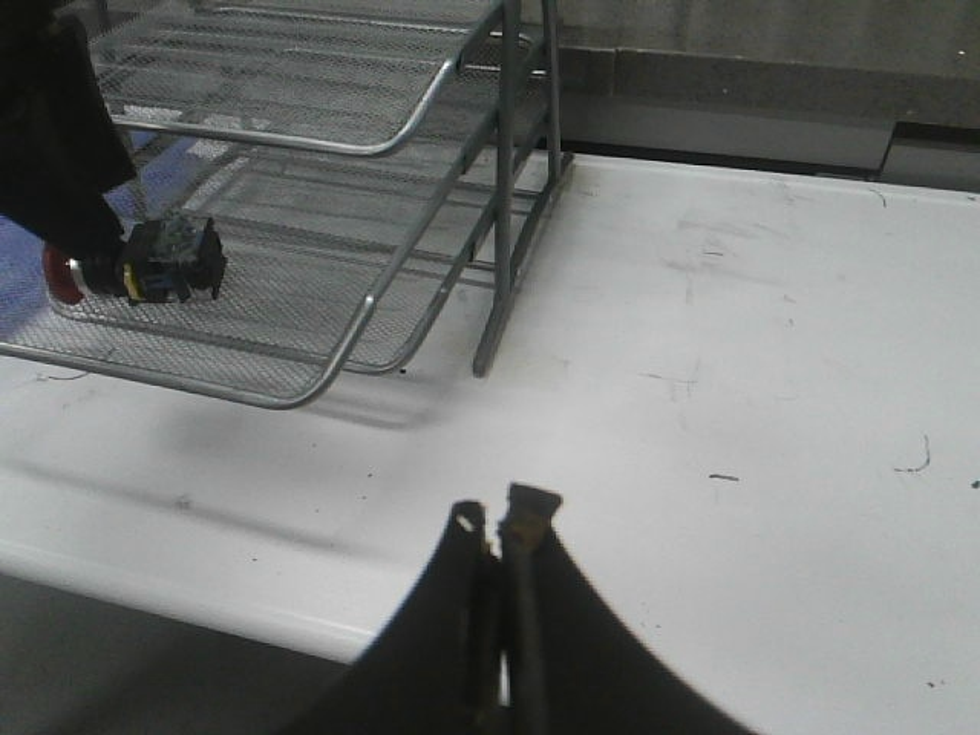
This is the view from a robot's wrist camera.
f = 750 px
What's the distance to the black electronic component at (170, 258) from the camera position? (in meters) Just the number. 0.361
